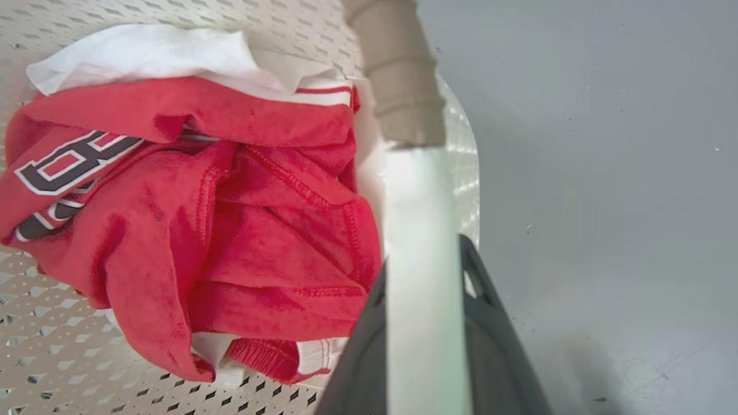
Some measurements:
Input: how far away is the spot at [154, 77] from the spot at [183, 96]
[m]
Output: 0.020
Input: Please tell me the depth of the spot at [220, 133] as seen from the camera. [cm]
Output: 21.0
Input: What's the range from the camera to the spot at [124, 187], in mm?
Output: 225
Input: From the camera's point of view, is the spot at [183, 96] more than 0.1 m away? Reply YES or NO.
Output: YES
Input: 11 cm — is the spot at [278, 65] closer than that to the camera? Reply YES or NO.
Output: NO
